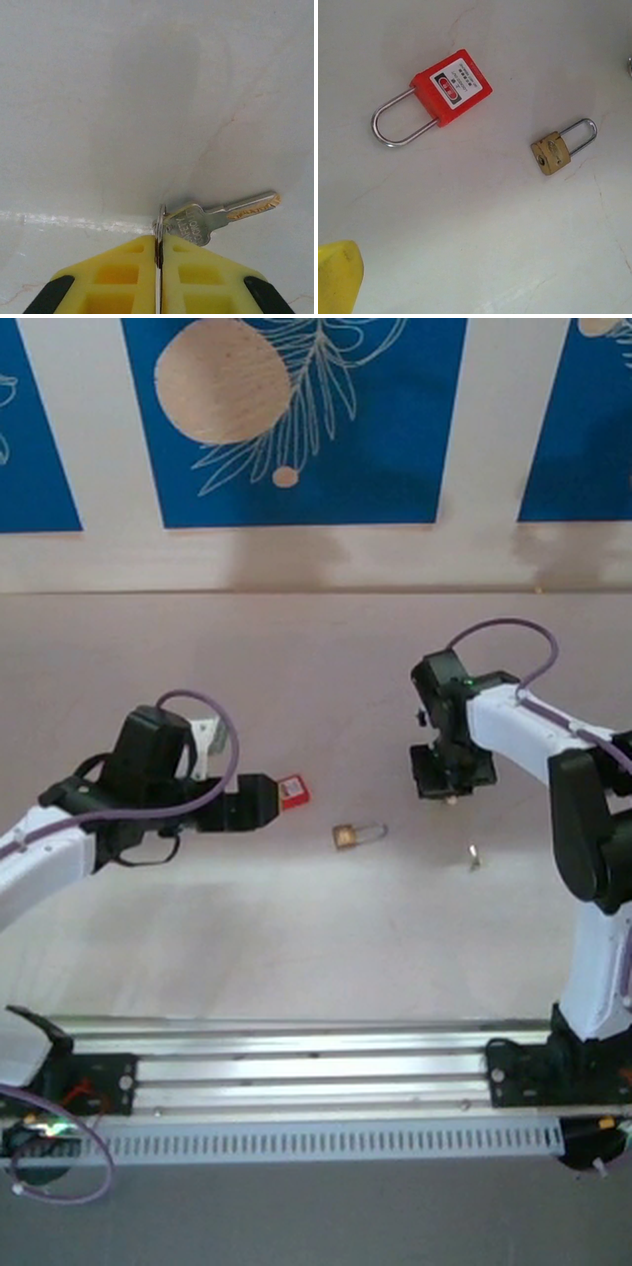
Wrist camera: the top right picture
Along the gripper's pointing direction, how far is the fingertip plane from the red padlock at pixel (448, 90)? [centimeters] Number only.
13.8

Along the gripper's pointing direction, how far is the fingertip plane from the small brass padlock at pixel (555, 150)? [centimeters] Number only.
16.1

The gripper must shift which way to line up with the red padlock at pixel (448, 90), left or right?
left

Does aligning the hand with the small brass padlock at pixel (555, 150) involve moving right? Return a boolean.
True

